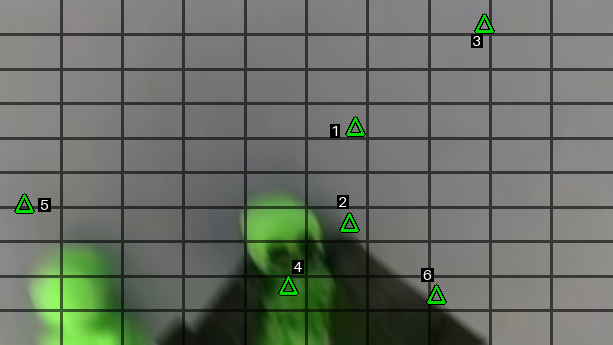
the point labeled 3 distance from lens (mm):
108
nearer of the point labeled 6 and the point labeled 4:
point labeled 4
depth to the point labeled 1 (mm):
109
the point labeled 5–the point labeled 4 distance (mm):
50
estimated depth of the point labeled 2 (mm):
115
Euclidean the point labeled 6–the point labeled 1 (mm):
39
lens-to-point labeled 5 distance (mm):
102
